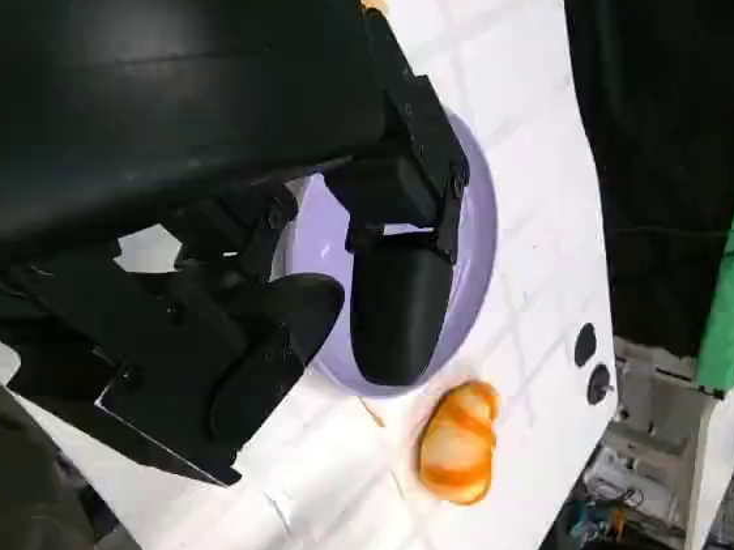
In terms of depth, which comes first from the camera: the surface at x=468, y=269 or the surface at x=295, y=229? the surface at x=295, y=229
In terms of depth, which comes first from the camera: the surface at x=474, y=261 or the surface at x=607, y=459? the surface at x=474, y=261
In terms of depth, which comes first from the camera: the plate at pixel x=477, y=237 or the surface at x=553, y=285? the plate at pixel x=477, y=237
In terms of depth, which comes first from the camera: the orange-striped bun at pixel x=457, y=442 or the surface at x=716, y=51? the orange-striped bun at pixel x=457, y=442
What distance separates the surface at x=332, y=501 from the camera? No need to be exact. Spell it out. three hundred fifty-nine millimetres
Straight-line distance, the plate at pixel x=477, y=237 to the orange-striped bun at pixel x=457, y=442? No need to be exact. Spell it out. one hundred sixty-two millimetres
